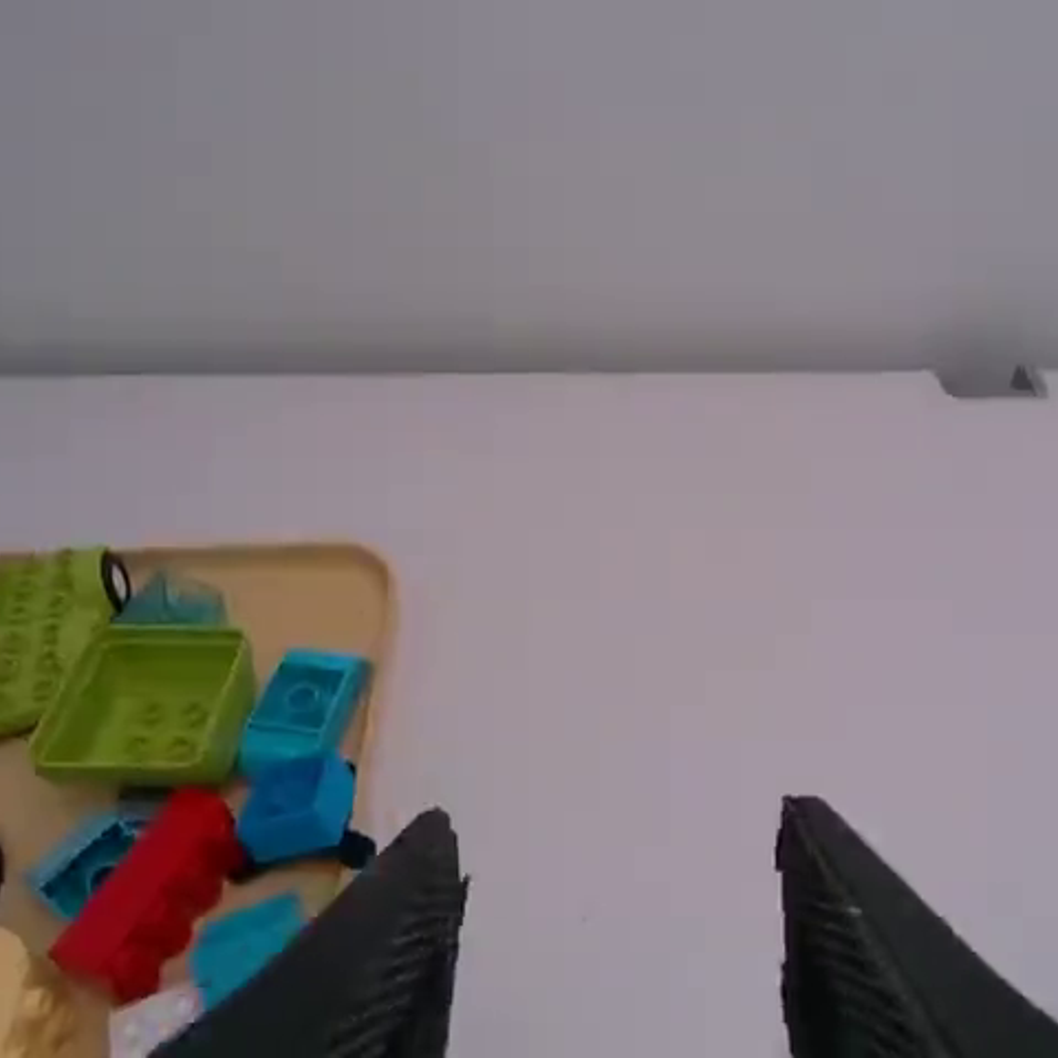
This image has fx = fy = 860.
Vertically in the image, from the red block at (x=131, y=926) to the green block at (x=150, y=706): up or down?
Up
Tell me whether the red block at (x=131, y=926) is left or right of the cyan block at (x=303, y=710) in the image.
Left
Is the red block at (x=131, y=926) more than 1 cm wide? Reply YES or NO.
YES
Considering the location of the cyan block at (x=303, y=710), what displacement along the camera's left/right, up/down and forward/back would the green block at (x=150, y=706) need to reach it?
5.8 cm to the right, 0.3 cm down, 0.7 cm forward
